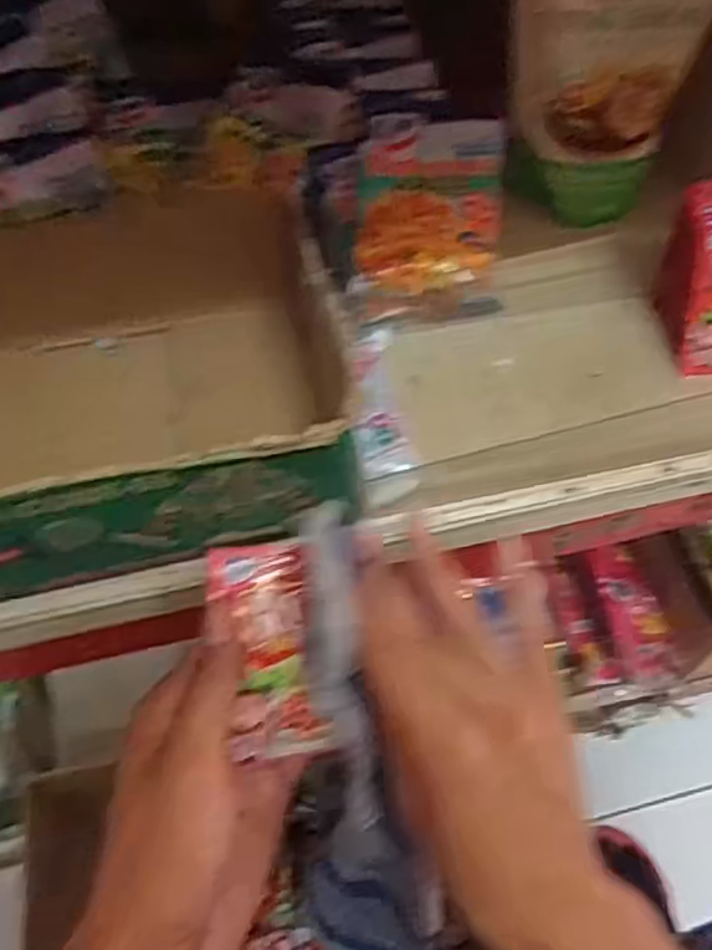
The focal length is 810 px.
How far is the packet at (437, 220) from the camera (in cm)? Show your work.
Opposite edges: (428, 123), (428, 321)
True size ≈ 12.9 cm
Size in the image = 321 - 123 = 198 px
Depth = focal length * true size / size in the image = 810 * 12.9 / 198 = 52.8 cm
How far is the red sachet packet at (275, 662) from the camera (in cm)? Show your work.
Opposite edges: (248, 546), (283, 758)
True size ≈ 8.9 cm
Size in the image = sqrt((283 - 248)^2 + (758 - 546)^2) = 215 px
Depth = focal length * true size / size in the image = 810 * 8.9 / 215 = 33.5 cm
